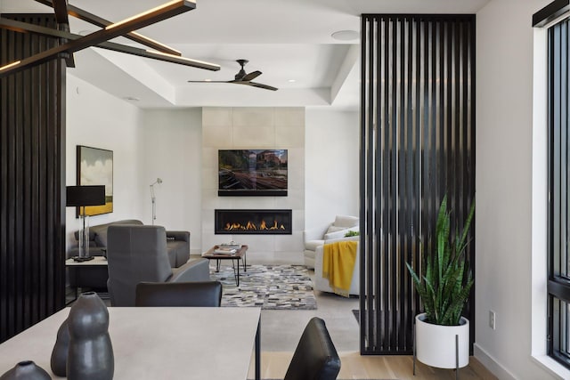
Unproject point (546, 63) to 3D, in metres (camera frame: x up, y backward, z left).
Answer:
(0.71, -2.46, -1.47)

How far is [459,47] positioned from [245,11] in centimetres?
160

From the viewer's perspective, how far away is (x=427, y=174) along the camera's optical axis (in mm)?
3277

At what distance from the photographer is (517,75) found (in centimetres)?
266

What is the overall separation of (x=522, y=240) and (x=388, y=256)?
956mm

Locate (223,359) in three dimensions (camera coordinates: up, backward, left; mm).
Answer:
(-538, -1392, 193)

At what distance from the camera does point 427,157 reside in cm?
329

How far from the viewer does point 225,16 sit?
10.6ft

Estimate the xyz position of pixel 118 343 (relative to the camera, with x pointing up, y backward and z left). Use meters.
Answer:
(-0.53, -1.52, 0.57)

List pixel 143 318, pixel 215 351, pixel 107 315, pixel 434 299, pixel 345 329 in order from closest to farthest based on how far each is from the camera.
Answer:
pixel 107 315, pixel 215 351, pixel 143 318, pixel 434 299, pixel 345 329

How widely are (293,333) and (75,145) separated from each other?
3554 mm

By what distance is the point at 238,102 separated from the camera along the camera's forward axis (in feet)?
23.6

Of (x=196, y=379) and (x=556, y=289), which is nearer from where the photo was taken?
(x=196, y=379)

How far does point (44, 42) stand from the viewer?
3.26 metres

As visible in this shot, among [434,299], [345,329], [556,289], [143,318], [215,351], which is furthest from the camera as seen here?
[345,329]

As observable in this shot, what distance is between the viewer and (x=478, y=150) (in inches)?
126

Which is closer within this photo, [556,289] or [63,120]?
[556,289]

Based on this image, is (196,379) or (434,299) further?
(434,299)

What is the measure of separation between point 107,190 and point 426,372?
16.2ft

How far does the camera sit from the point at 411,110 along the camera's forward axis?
3.30 metres

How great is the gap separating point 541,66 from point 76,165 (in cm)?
498

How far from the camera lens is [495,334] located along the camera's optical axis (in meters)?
2.91

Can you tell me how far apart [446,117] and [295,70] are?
10.4 ft
